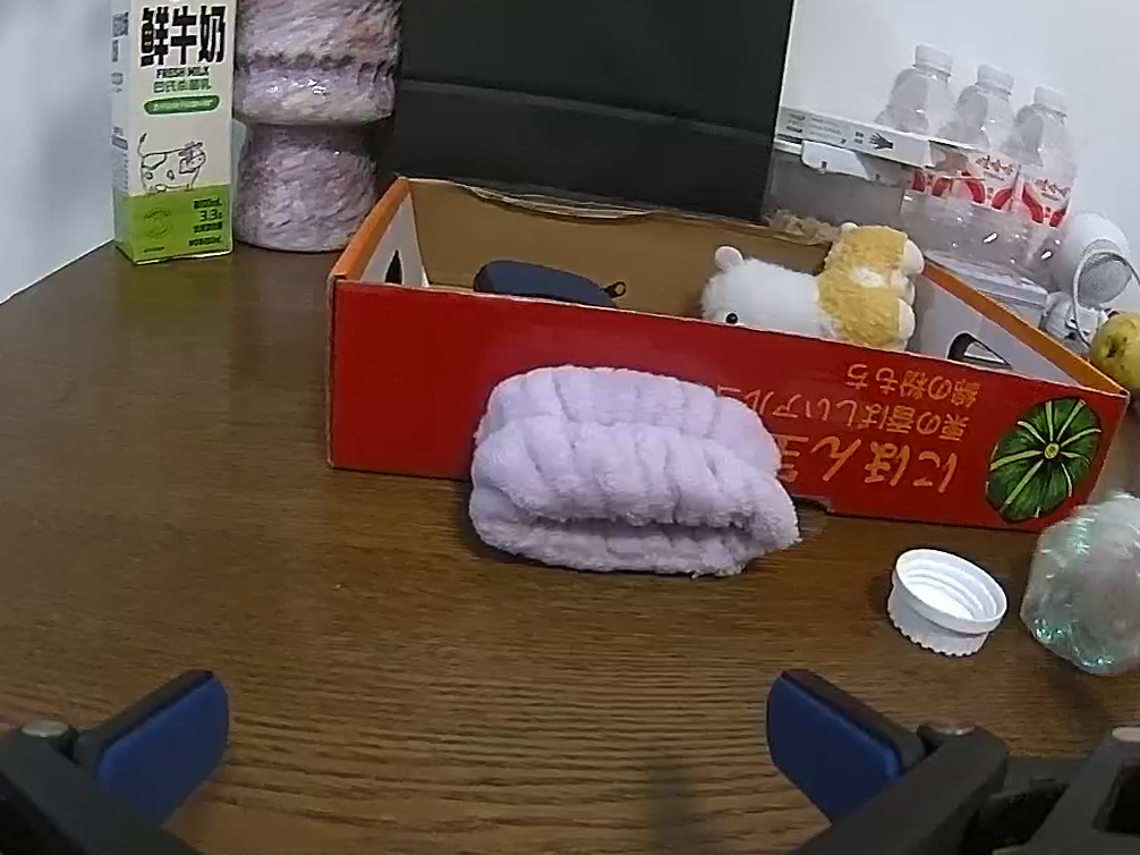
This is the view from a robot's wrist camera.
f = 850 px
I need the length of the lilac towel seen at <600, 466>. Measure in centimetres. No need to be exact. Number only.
9
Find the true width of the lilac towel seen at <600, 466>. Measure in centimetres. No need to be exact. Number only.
6
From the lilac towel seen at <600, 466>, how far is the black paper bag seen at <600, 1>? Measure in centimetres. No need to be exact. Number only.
40
